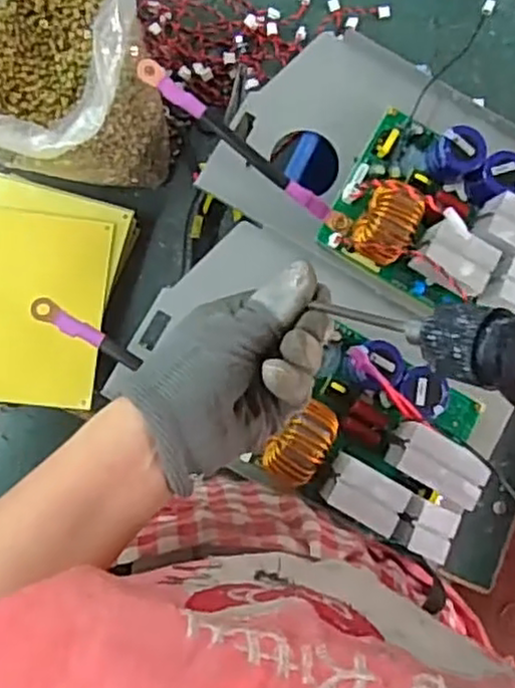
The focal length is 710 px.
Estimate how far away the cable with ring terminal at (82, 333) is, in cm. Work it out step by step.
Opposite edges: (31, 303), (142, 362)
Real size ≈ 9.0 cm
Size in pixels = √((142 − 31)² + (362 − 303)²) = 126 px
Distance from the camera = focal length × real size ÷ size in pixels = 710 × 9.0 ÷ 126 = 50.7 cm
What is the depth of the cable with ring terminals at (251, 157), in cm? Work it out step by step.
Opposite edges: (139, 63), (343, 231)
Real size ≈ 19.6 cm
Size in pixels = √((343 − 139)² + (231 − 63)²) = 264 px
Distance from the camera = focal length × real size ÷ size in pixels = 710 × 19.6 ÷ 264 = 52.7 cm
